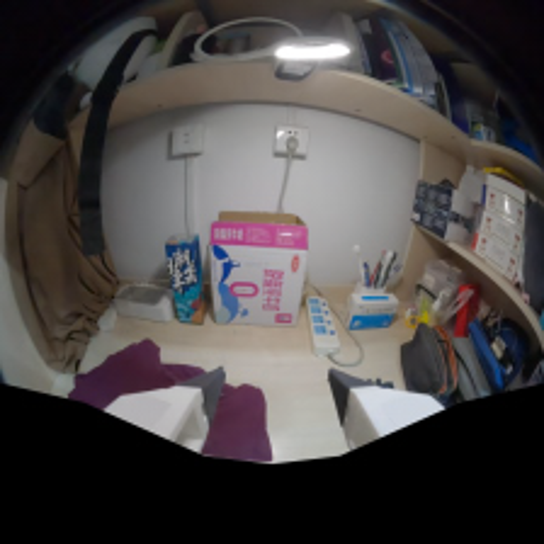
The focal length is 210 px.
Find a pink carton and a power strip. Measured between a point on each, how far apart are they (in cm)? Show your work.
Pink carton: at (258, 270), depth ~ 49.0 cm
Power strip: at (324, 326), depth ~ 52.7 cm
Offset in the image plane ~ 22.0 cm
Depth offset = 52.7 - 49.0 = 3.7 cm
Straight-line distance = sqrt(offset in the image plane**2 + depth offset**2) = sqrt(22.0**2 + 3.7**2) = 22.3 cm
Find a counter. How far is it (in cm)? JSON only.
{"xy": [292, 353], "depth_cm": 48.3}
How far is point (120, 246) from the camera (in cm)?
61.4
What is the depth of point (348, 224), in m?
0.632
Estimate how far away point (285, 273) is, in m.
0.493
